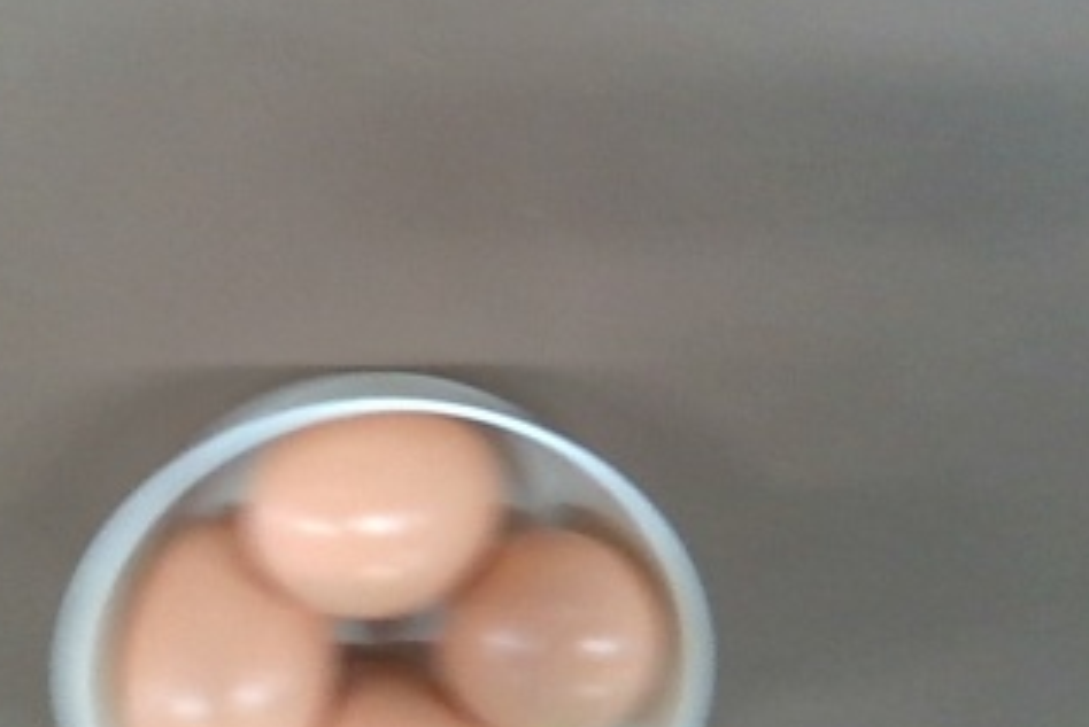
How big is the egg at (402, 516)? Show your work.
Actual span ≈ 4.6 cm
Endpoints: (242, 516), (501, 516)
Span in the image = 501 - 242 = 259 px
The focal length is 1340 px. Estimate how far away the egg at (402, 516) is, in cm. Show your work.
Distance = focal length · actual span / span in the image = 1340 · 4.6 / 259 = 23.8 cm
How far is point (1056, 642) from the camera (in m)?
0.306
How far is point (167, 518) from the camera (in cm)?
26.0
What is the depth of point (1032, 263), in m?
0.271
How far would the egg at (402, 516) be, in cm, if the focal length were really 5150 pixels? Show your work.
Distance = focal length · actual span / span in the image = 5150 · 4.6 / 259 = 91.5 cm
